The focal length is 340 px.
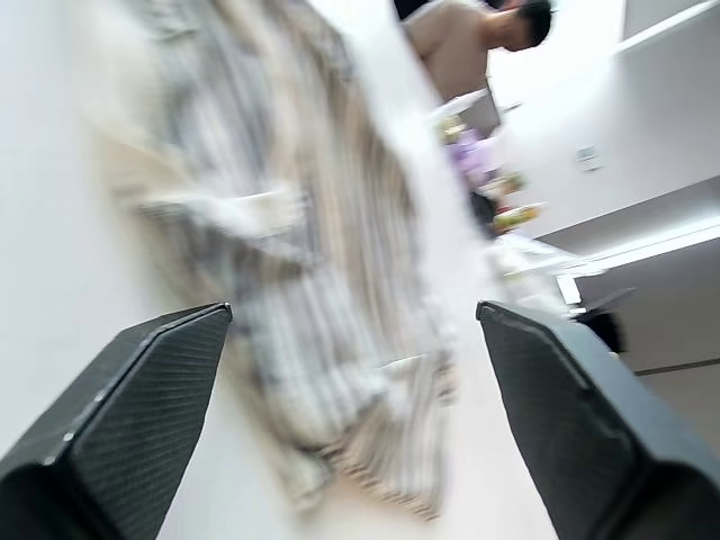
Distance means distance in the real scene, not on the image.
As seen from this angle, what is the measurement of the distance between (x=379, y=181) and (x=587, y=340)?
0.253 metres

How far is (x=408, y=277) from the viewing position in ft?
0.935

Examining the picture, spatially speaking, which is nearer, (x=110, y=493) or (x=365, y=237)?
(x=110, y=493)

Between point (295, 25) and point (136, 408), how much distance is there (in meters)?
0.292

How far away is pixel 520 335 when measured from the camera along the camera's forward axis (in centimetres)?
7.7

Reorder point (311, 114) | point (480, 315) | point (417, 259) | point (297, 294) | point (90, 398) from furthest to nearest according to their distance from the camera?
point (417, 259)
point (311, 114)
point (297, 294)
point (480, 315)
point (90, 398)

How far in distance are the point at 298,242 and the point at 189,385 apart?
10.3cm

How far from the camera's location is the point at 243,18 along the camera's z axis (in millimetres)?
202

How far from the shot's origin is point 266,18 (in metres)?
0.224

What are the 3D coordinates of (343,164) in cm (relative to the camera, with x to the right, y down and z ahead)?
(-1.0, -9.3, 25.2)

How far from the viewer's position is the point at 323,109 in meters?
0.255

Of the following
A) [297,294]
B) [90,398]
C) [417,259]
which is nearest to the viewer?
[90,398]

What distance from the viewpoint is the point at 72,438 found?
0.162 ft

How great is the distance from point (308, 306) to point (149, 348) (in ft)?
0.321

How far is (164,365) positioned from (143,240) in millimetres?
65

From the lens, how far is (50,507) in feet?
0.155

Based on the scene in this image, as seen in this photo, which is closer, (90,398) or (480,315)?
(90,398)

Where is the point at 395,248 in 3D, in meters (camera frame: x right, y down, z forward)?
(0.031, -0.035, 0.280)

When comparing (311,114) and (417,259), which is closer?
(311,114)

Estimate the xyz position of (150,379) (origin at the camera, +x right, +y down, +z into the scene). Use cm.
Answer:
(-3.9, 1.7, 6.4)

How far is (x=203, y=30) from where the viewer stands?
0.554ft

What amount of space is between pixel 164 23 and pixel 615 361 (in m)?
0.207

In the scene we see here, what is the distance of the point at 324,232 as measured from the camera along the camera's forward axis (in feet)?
0.648
